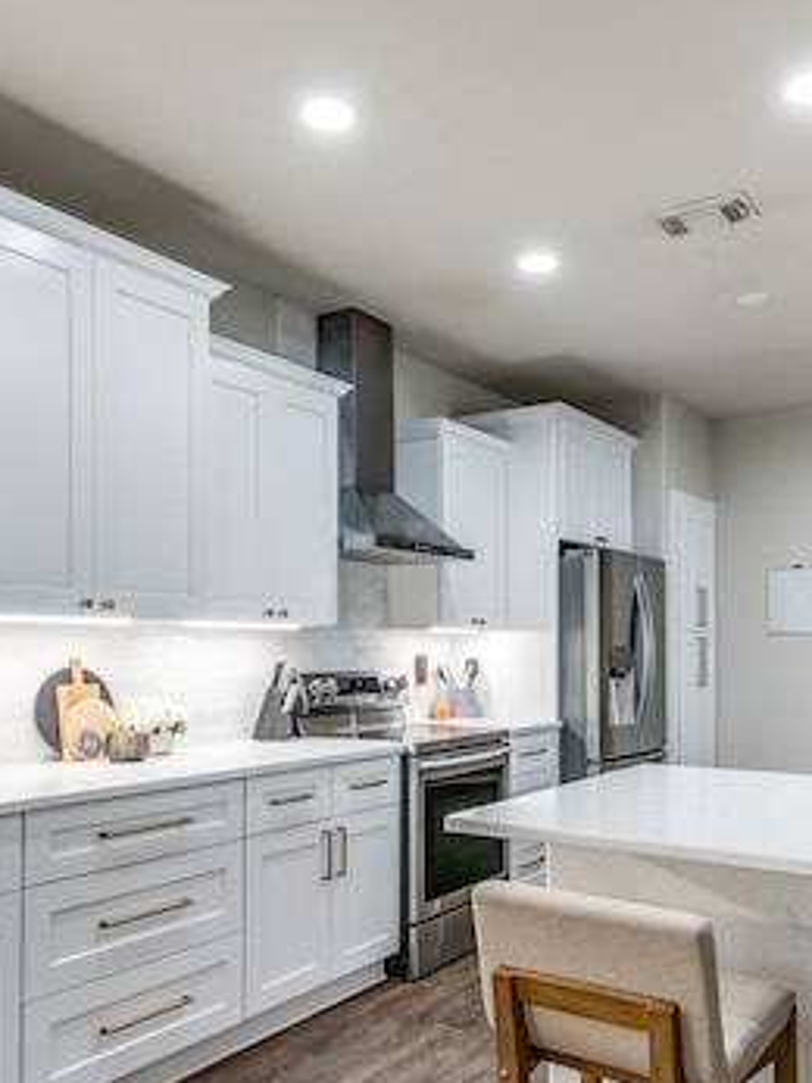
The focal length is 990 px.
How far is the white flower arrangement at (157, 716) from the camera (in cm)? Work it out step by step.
Edges: (119, 716), (187, 716)
Real size ~ 23.1 cm
Size in pixels = 187 - 119 = 68 px
Depth = focal length * real size / size in pixels = 990 * 23.1 / 68 = 336.3 cm
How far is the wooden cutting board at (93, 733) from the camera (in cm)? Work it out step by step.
Edges: (89, 697), (89, 760)
Real size ~ 20.5 cm
Size in pixels = 760 - 697 = 63 px
Depth = focal length * real size / size in pixels = 990 * 20.5 / 63 = 322.1 cm
